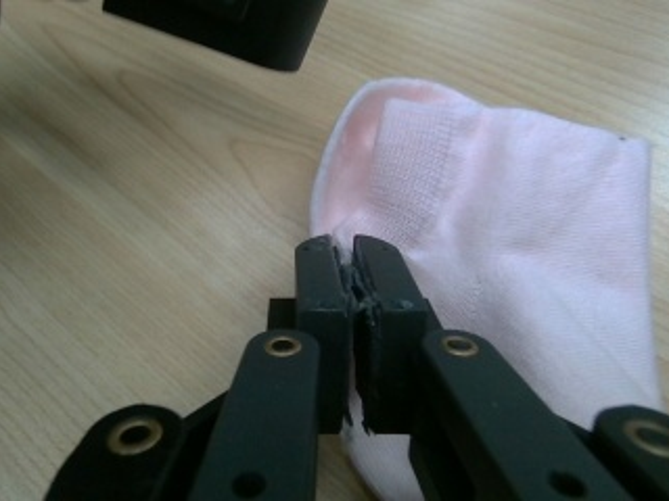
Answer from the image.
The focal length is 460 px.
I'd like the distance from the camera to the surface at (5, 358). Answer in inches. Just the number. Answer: 4.1
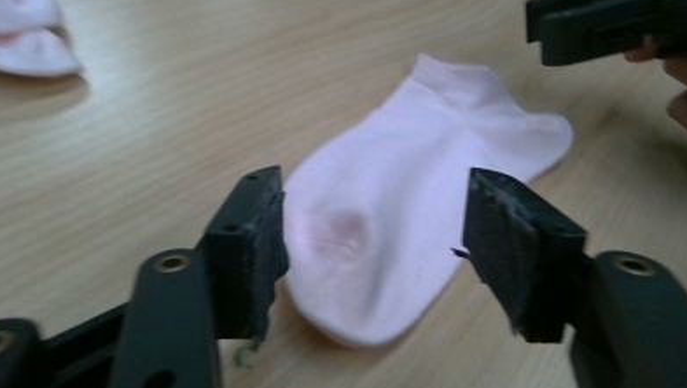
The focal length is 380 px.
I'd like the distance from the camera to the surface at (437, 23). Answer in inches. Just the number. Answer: 11.2
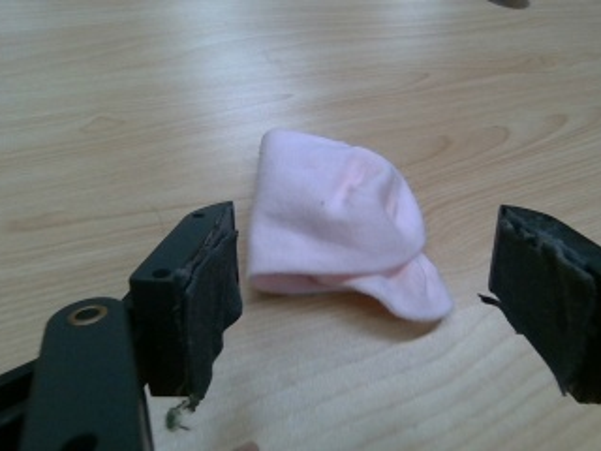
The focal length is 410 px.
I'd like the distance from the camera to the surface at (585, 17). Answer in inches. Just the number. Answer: 13.8
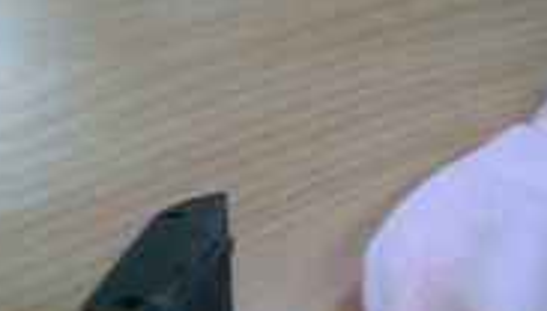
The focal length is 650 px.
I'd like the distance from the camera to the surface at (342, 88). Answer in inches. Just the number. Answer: 8.5
